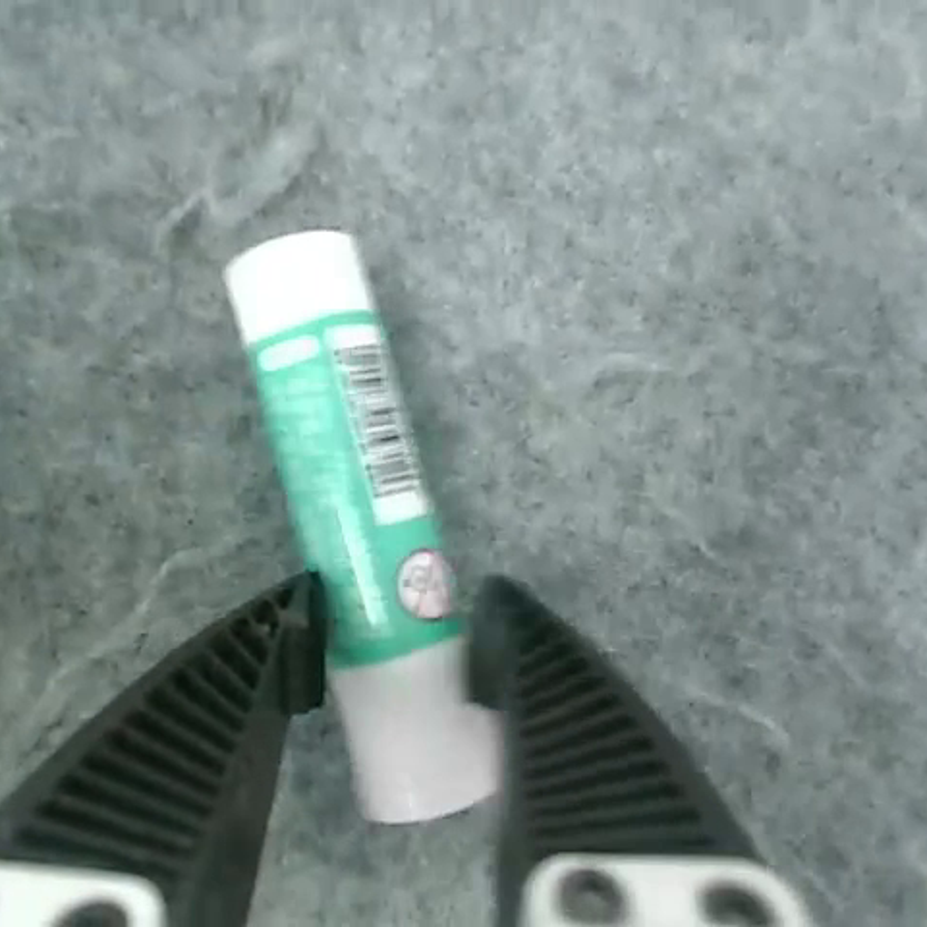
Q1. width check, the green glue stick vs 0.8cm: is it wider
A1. yes

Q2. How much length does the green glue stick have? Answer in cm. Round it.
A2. approx. 8cm

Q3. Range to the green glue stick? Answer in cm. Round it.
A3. approx. 12cm

